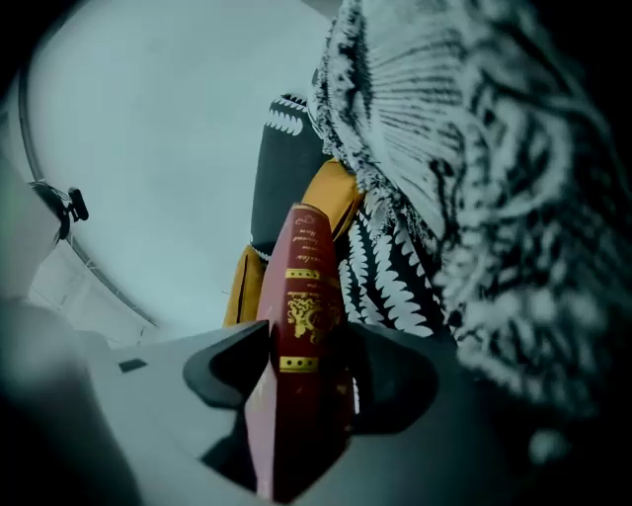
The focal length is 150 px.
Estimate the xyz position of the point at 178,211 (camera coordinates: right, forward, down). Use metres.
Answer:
(-0.614, 0.560, -0.196)

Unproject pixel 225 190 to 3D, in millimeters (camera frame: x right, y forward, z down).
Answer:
(-323, 514, -246)

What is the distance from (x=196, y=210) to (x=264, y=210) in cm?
35.0

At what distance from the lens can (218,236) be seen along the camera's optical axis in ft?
2.239

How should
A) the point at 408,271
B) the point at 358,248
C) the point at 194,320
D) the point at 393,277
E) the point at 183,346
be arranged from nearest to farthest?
the point at 183,346 → the point at 408,271 → the point at 393,277 → the point at 358,248 → the point at 194,320

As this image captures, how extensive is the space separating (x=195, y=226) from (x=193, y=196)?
0.574 feet

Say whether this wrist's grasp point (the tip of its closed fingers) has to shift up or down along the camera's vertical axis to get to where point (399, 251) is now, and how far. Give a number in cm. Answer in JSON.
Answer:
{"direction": "up", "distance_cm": 5.6}

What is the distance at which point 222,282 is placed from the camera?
99.3 centimetres

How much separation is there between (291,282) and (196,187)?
25.85 inches

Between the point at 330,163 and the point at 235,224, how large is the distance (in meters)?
0.493

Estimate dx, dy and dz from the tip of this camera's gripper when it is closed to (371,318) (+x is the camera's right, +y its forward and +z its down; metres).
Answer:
(0.103, 0.102, 0.046)

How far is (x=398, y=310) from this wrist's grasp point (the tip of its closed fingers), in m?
0.136

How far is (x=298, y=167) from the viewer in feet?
1.236

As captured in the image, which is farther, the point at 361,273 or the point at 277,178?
the point at 277,178

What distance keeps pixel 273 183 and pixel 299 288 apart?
431 millimetres

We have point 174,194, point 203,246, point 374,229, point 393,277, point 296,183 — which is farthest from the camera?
point 203,246

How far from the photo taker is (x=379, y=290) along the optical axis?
206 millimetres

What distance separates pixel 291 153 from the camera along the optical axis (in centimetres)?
36.0

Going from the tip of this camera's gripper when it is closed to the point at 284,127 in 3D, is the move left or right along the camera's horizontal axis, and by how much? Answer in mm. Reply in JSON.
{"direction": "left", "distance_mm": 55}

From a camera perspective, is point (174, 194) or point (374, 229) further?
point (174, 194)

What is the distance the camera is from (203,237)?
26.92 inches

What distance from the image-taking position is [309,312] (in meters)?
0.087

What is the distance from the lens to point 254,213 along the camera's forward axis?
22.23 inches

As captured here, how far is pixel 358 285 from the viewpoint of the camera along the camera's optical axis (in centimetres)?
25.8

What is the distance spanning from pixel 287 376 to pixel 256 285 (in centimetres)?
45.2

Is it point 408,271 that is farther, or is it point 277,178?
point 277,178

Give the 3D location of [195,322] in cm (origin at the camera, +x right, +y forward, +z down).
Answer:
(-156.4, 166.3, 95.1)
